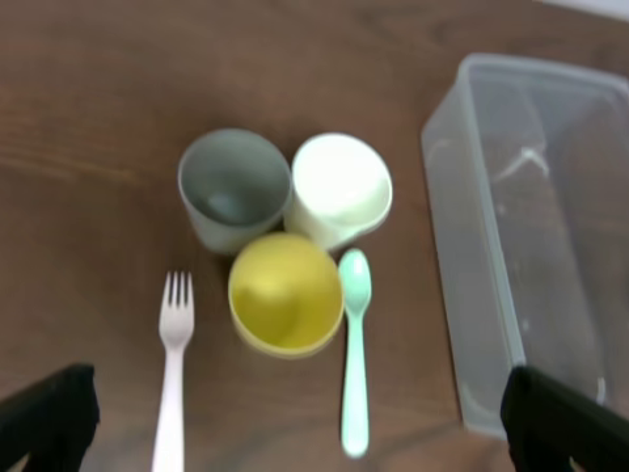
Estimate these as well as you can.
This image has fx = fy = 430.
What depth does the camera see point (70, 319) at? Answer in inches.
12.1

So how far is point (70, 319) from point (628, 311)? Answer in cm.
51.0

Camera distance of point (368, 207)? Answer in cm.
32.9

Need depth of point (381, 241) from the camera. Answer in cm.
39.9

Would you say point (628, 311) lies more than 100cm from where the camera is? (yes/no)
no

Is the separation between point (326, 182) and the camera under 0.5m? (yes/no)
yes

